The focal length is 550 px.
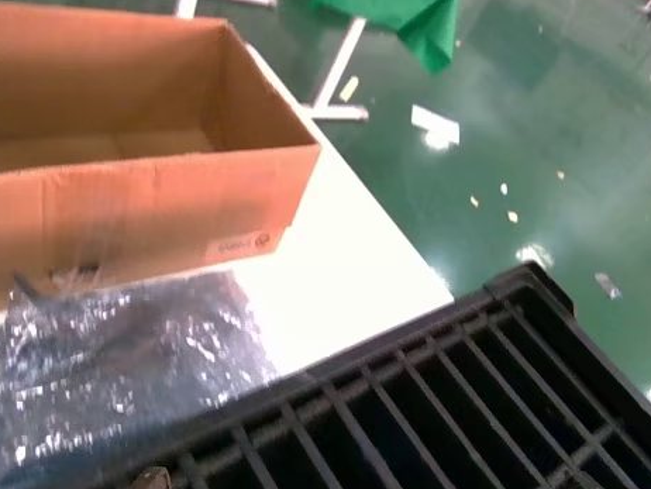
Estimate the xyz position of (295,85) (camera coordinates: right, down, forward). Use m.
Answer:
(-0.133, -0.703, 2.444)

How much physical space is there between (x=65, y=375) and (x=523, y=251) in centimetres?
199.1

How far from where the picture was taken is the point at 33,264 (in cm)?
47.5

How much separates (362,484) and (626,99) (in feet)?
14.596

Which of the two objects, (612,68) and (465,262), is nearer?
(465,262)

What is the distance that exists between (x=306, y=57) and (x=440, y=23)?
852mm

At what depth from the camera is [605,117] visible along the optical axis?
358.9 centimetres

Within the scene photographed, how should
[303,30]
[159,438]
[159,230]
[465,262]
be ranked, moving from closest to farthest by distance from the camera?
1. [159,438]
2. [159,230]
3. [465,262]
4. [303,30]

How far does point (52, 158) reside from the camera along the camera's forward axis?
25.26 inches

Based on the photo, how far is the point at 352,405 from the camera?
0.424m

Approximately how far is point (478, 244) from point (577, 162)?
1.221 m

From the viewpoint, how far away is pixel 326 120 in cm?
230.4

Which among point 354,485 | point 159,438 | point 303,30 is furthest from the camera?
point 303,30

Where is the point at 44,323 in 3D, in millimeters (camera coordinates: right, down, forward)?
(-251, 71, 493)

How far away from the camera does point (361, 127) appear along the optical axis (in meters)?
2.379

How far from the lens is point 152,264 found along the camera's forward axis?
56.2cm

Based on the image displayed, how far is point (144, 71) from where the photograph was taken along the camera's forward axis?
2.157 feet

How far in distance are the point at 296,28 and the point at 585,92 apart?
7.144ft

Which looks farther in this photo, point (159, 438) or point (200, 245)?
point (200, 245)

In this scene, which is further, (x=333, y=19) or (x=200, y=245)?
(x=333, y=19)

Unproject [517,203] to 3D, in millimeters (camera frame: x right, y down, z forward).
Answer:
(847, -180, 2418)

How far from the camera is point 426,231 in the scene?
2.038m

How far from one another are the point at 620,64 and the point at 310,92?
345.5cm
